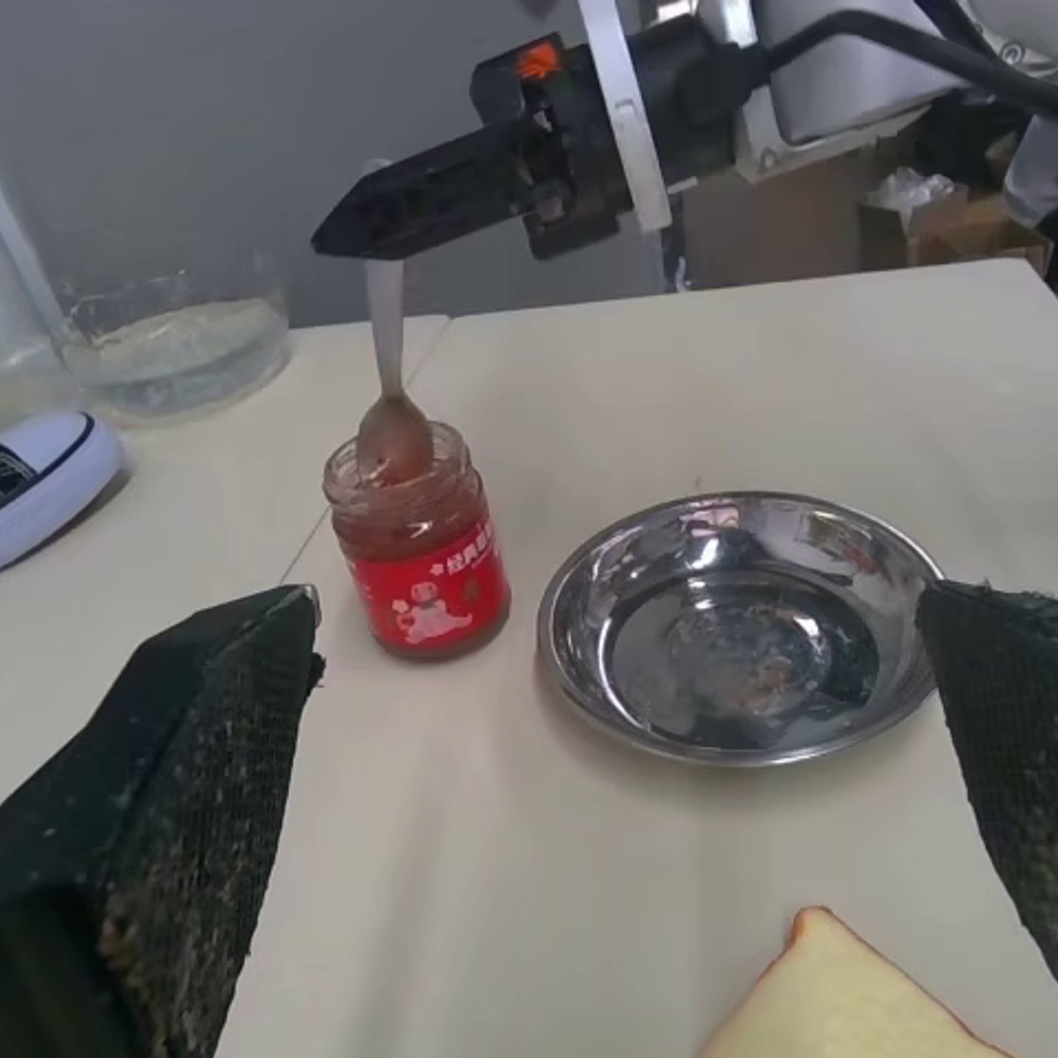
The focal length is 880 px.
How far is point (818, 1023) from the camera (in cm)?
19.5
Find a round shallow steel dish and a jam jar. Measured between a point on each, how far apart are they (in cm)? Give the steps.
Round shallow steel dish: at (724, 629), depth ≈ 31.8 cm
Jam jar: at (419, 545), depth ≈ 30.4 cm
Offset across the image ≈ 11.2 cm
Depth offset = 31.8 - 30.4 = 1.4 cm
Distance = √(offset across the image² + depth offset²) = √(11.2² + 1.4²) = 11.3 cm
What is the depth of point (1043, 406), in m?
0.41
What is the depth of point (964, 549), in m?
0.34
